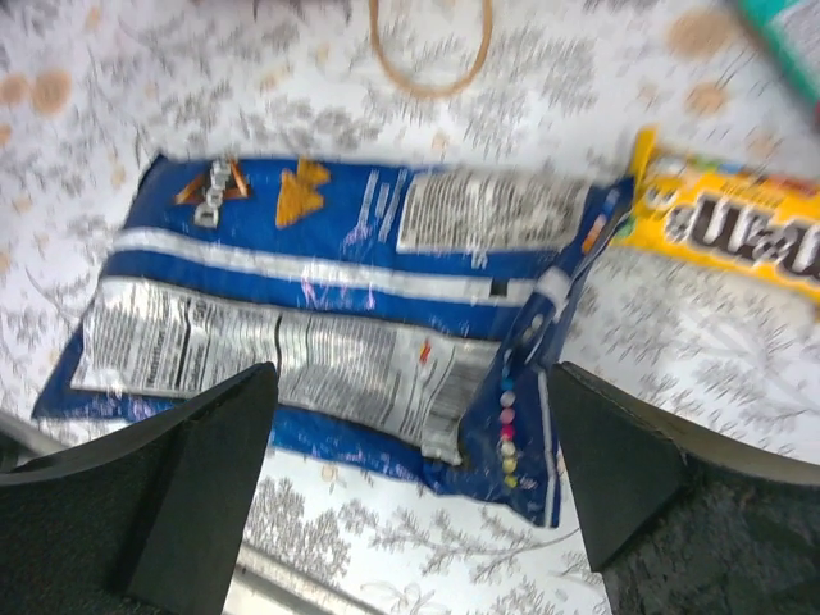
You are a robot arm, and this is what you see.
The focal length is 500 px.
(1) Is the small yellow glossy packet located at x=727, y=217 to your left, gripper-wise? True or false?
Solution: false
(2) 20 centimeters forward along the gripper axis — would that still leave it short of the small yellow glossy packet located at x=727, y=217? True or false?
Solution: false
